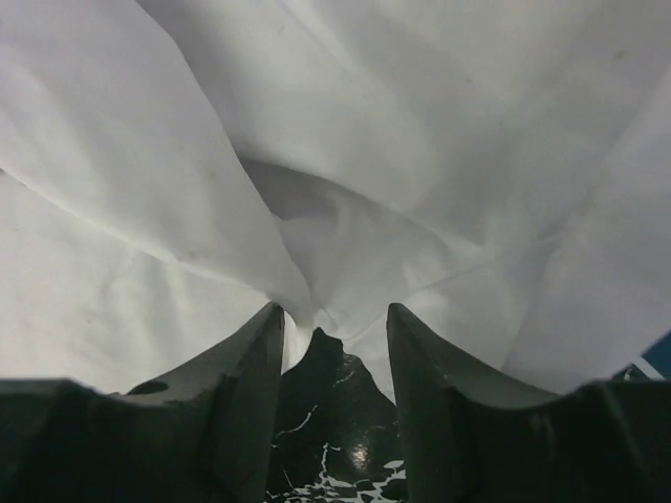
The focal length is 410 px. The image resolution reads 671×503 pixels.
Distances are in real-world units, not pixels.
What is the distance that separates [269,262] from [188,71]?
7.0 centimetres

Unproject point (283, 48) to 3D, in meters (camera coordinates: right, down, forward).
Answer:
(-0.018, -0.066, 0.130)

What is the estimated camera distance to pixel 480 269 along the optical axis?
16.5cm

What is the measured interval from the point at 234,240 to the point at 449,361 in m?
0.09

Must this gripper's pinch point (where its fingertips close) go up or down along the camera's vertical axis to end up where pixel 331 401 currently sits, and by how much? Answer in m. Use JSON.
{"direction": "down", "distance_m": 0.071}

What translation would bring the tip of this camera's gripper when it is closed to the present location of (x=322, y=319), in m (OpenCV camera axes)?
(-0.006, 0.010, 0.042)

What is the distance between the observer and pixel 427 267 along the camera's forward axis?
17.4 centimetres

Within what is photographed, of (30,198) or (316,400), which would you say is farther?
(316,400)

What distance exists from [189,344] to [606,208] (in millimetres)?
196

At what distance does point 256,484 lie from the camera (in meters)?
0.10

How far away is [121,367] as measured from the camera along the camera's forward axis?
230mm

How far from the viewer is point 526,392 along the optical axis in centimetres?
7.0

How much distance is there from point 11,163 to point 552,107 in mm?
173

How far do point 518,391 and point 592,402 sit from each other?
3.7 centimetres

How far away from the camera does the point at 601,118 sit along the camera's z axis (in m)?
0.13

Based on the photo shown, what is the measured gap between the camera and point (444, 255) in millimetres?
169

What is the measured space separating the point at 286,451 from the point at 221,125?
0.785ft

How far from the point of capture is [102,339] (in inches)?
8.69

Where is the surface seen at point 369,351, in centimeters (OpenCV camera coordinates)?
(1.5, 4.9, 21.1)

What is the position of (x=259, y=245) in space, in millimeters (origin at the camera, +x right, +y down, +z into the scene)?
(-30, -4, 153)

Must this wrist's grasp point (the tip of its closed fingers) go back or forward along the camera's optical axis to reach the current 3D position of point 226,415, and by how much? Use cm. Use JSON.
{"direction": "back", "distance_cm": 7.4}

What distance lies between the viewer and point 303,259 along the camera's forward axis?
0.17 m

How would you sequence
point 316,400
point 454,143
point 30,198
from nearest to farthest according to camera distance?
point 454,143 < point 30,198 < point 316,400

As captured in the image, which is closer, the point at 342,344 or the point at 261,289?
the point at 261,289

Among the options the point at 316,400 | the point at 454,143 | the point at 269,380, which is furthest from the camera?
the point at 316,400

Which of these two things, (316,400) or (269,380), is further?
(316,400)

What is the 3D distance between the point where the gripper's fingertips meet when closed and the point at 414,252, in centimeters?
4.6
